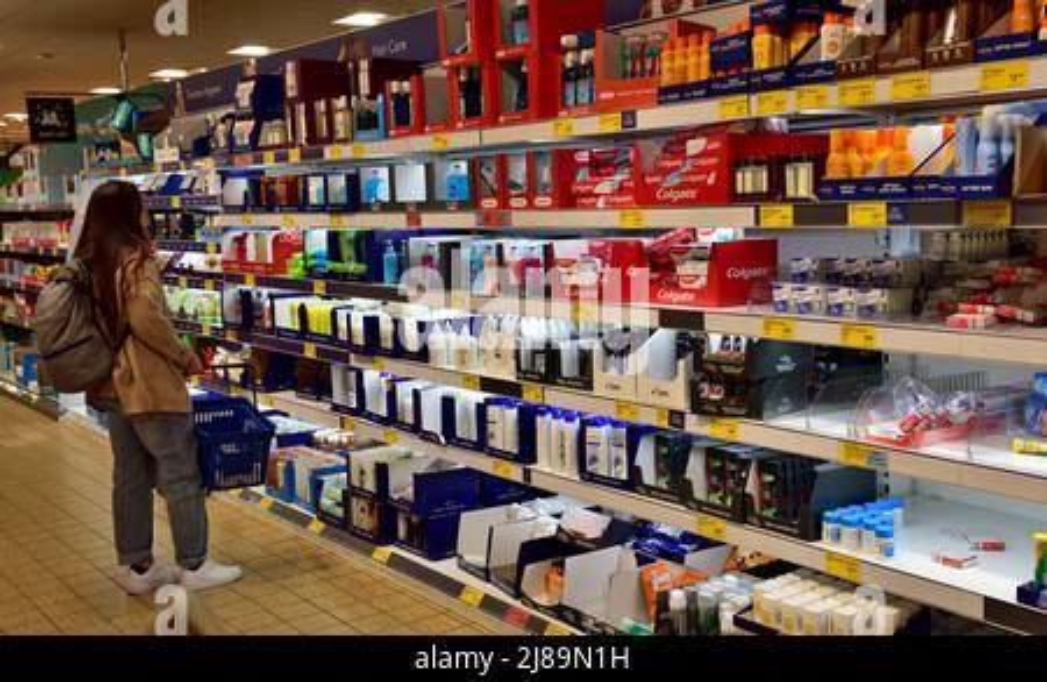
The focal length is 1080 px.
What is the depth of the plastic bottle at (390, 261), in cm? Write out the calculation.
Opposite edges: (390, 243), (392, 284)
Actual size: about 19.5 cm
Size in the image = sqrt((392 - 390)^2 + (284 - 243)^2) = 41 px
Distance from the camera = focal length * actual size / size in the image = 1080 * 19.5 / 41 = 513.7 cm
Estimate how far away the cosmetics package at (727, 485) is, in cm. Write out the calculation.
Opposite edges: (727, 442), (710, 514)
Actual size: about 23.8 cm
Size in the image = sqrt((727 - 710)^2 + (514 - 442)^2) = 74 px
Distance from the camera = focal length * actual size / size in the image = 1080 * 23.8 / 74 = 347.4 cm
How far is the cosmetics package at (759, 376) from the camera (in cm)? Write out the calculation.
Opposite edges: (690, 377), (813, 377)
Actual size: about 38.7 cm
Size in the image = 813 - 690 = 123 px
Distance from the camera = focal length * actual size / size in the image = 1080 * 38.7 / 123 = 339.8 cm
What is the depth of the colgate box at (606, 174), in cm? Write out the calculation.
Opposite edges: (572, 177), (641, 177)
Actual size: about 25.1 cm
Size in the image = 641 - 572 = 69 px
Distance from the camera = focal length * actual size / size in the image = 1080 * 25.1 / 69 = 392.9 cm
